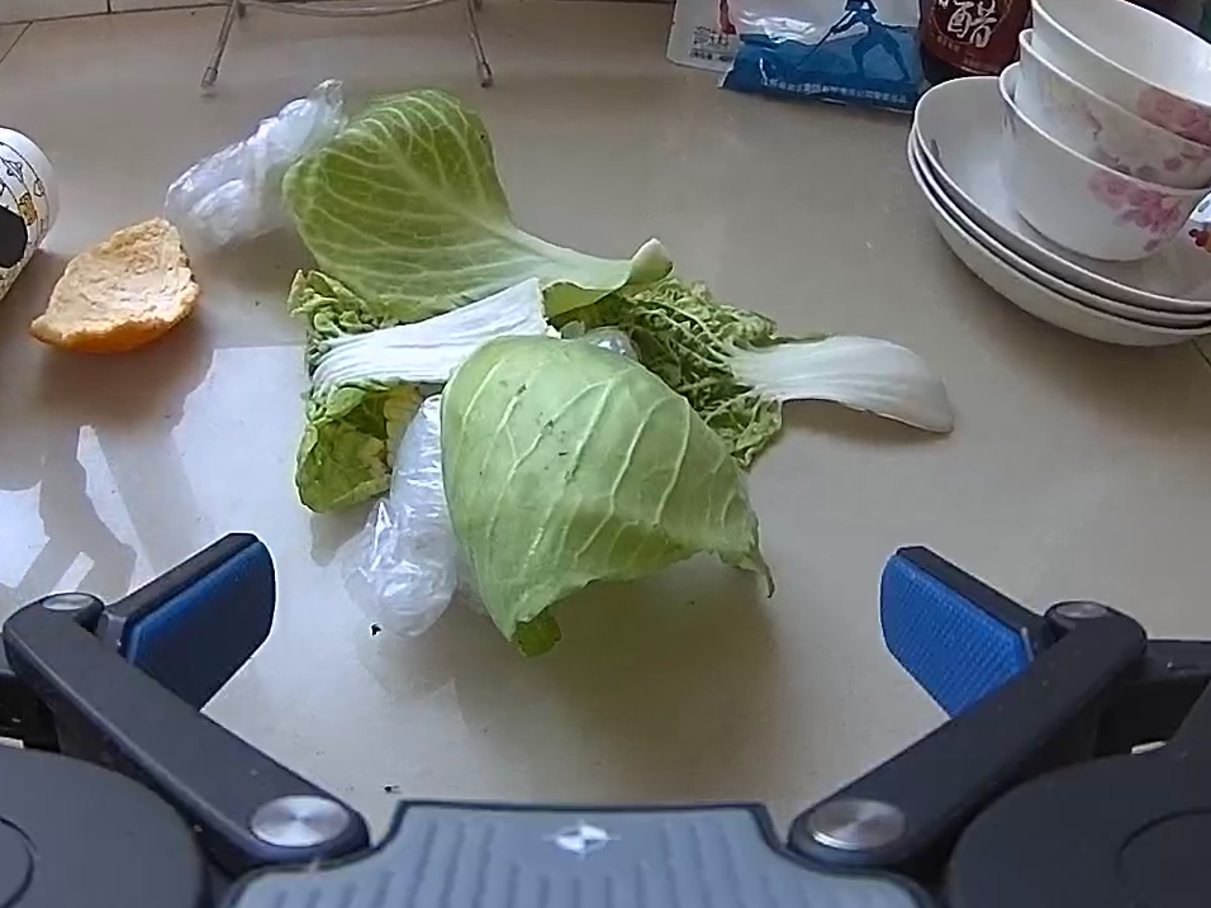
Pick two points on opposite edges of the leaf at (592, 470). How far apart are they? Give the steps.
Actual span: about 6.4 cm
Edge pixels: (451, 517), (712, 431)
Span in the image = sqrt((712 - 451)^2 + (517 - 431)^2) = 275 px
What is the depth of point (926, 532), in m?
0.28
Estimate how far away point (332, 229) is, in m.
0.33
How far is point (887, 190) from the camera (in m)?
0.44
